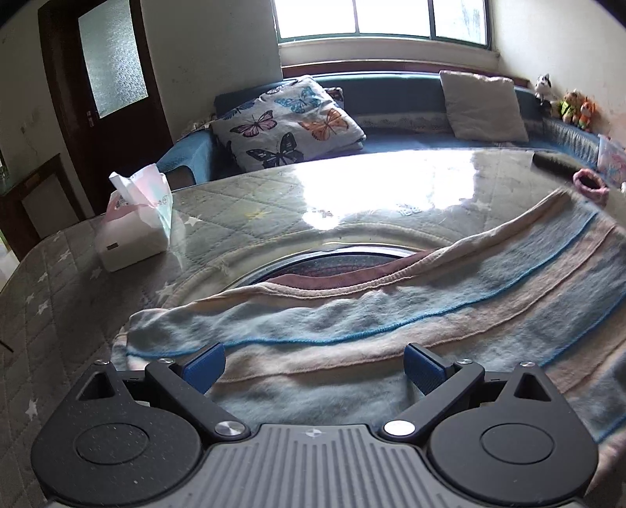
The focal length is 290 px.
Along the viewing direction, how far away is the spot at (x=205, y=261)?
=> 26.4 cm
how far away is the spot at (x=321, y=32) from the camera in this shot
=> 179.4 cm
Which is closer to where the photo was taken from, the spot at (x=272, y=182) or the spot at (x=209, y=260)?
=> the spot at (x=209, y=260)
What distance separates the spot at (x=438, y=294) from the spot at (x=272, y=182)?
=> 27.0 cm
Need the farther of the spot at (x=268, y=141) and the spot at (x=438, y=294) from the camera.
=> the spot at (x=268, y=141)
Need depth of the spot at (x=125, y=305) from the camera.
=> 23.1 cm
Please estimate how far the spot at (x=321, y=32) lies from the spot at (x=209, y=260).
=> 253.1 cm
